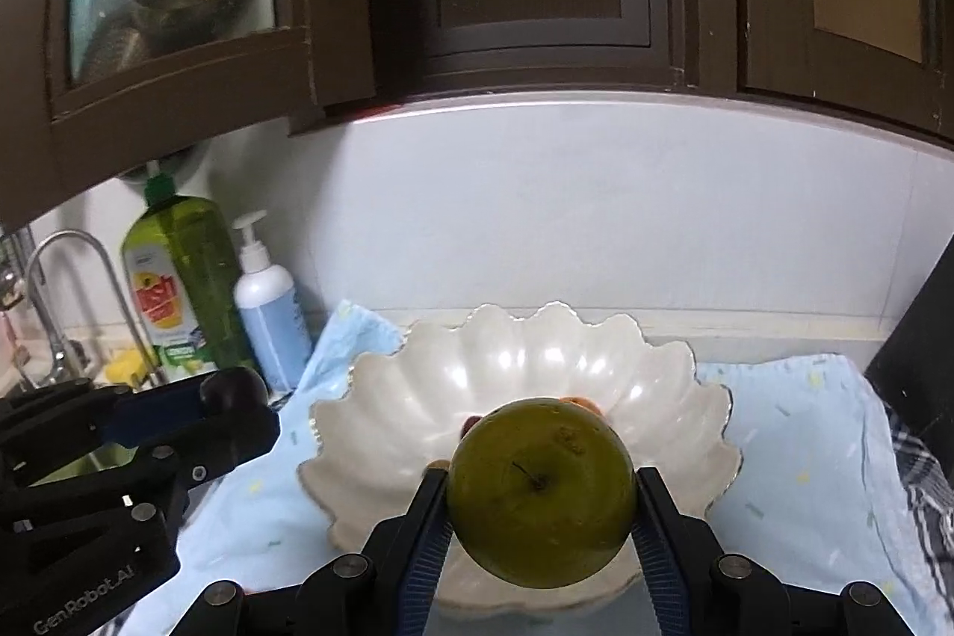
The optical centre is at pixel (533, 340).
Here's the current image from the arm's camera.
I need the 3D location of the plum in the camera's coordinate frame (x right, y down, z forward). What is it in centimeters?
(-10.6, 1.4, 13.3)
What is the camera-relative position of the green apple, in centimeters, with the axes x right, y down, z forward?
(0.0, 3.0, 9.5)
